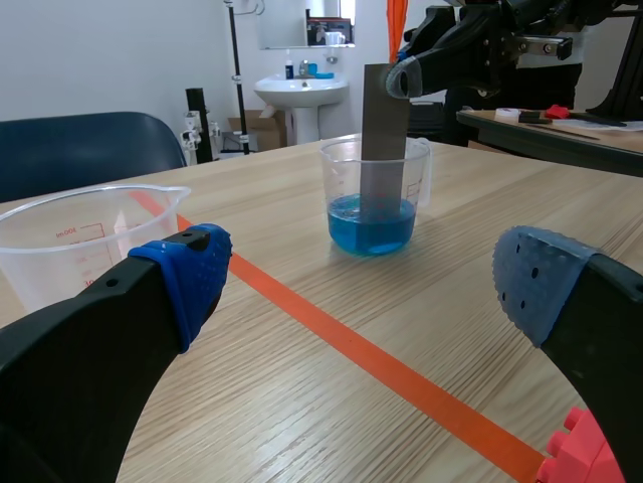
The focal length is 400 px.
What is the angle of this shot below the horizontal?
25 deg
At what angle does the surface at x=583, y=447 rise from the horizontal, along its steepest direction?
1 deg
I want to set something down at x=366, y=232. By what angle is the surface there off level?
84 deg
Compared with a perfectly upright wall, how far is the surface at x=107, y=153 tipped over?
31 deg
